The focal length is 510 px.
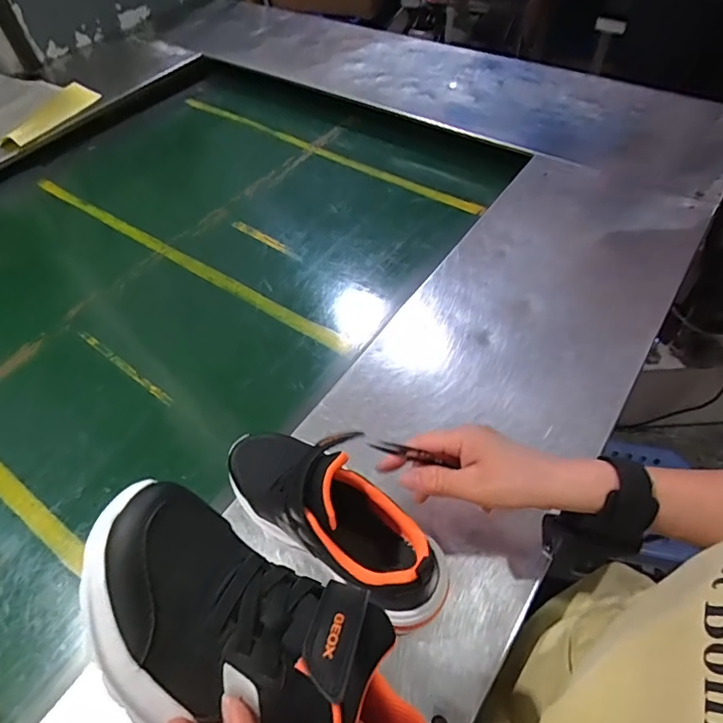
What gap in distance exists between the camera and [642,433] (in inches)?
47.68

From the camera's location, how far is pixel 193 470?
533 mm

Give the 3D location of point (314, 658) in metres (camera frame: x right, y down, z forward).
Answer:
(-0.020, 0.127, 0.217)

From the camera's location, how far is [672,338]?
3.357ft

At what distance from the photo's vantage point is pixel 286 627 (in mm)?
257

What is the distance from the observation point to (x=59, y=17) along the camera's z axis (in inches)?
40.23

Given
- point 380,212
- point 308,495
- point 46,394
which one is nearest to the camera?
point 308,495

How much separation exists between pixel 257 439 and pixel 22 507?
0.858 ft

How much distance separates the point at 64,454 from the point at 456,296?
48.9 centimetres

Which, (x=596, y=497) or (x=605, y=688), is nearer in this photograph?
(x=605, y=688)

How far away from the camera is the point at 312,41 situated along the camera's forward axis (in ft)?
3.31

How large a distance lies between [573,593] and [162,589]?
382 mm

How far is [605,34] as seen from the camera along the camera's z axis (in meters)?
1.21

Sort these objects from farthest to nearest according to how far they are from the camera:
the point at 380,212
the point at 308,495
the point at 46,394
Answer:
1. the point at 380,212
2. the point at 46,394
3. the point at 308,495

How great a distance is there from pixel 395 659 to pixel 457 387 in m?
0.28

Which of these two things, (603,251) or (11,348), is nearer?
(603,251)

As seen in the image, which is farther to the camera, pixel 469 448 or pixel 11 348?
pixel 11 348

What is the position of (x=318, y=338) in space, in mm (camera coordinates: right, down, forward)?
(-54, -29, 642)

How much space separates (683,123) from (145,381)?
886mm

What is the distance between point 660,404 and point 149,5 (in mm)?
1461

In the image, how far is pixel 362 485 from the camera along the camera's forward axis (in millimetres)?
395

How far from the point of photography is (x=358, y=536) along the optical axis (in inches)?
17.20

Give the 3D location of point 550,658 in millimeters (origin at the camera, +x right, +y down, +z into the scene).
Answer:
(151, 237, 405)
